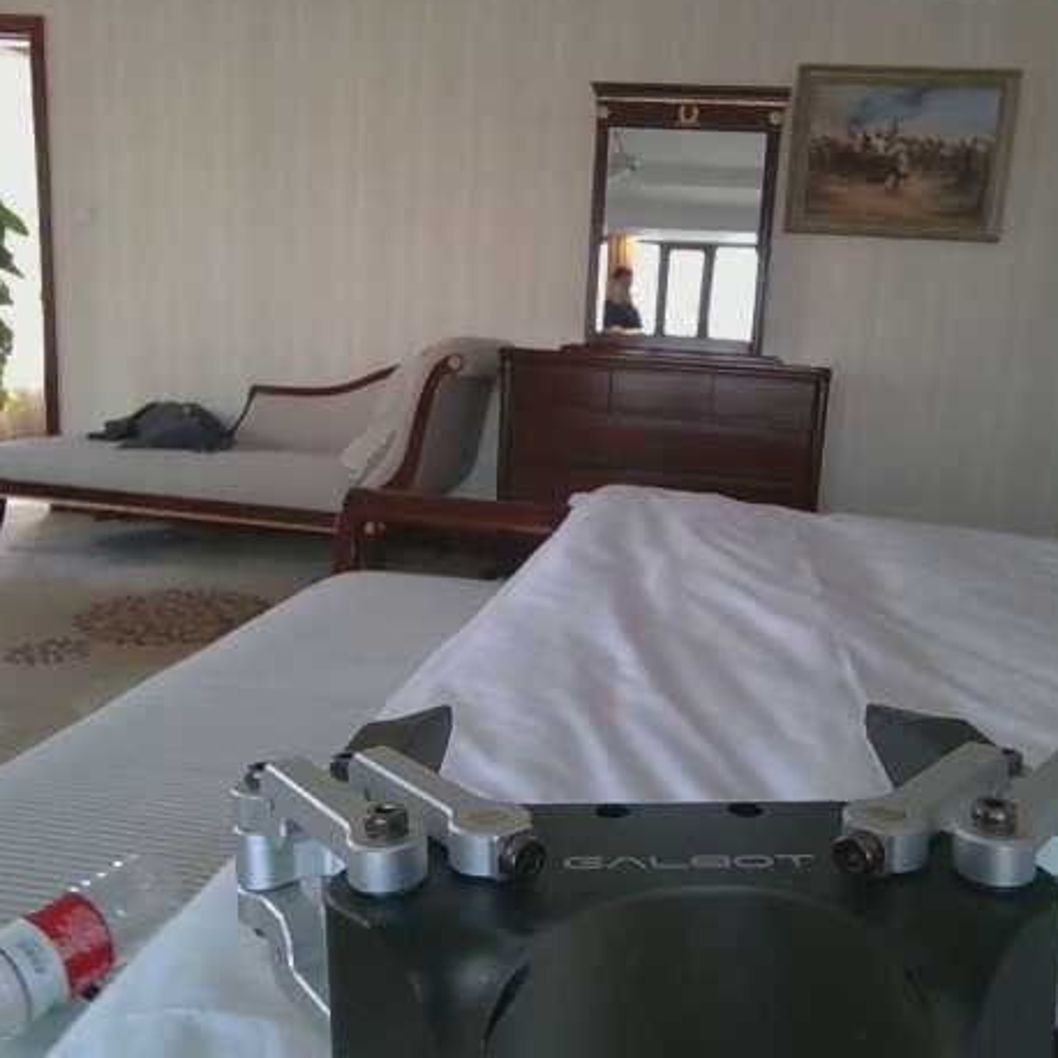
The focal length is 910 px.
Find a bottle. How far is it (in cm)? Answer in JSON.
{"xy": [31, 966], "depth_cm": 56.8}
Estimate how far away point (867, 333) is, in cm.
356.2
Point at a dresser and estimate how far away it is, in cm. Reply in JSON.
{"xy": [594, 416], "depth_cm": 326.2}
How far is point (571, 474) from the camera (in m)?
3.304
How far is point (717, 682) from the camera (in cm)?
80.1
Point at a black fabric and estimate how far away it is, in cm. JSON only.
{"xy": [162, 423], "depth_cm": 362.1}
